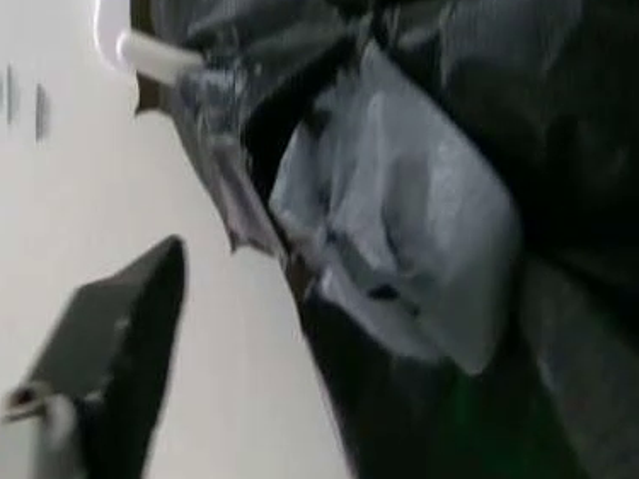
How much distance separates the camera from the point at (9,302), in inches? 9.2
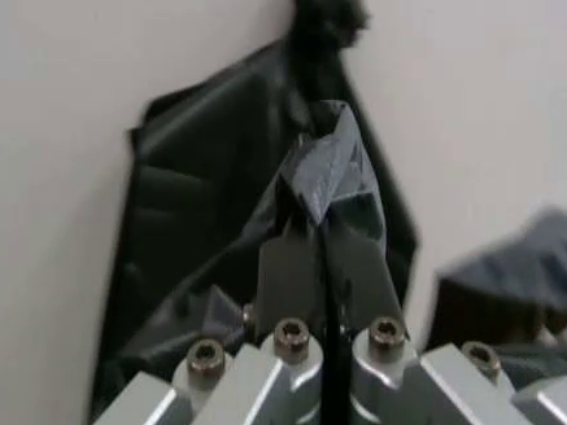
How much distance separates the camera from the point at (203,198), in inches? 14.0
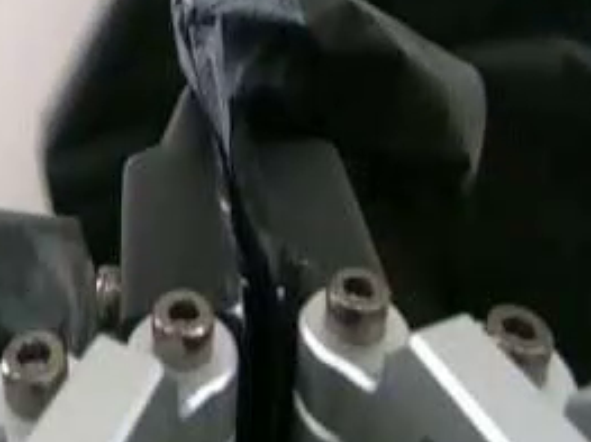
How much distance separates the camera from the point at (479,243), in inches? 14.3
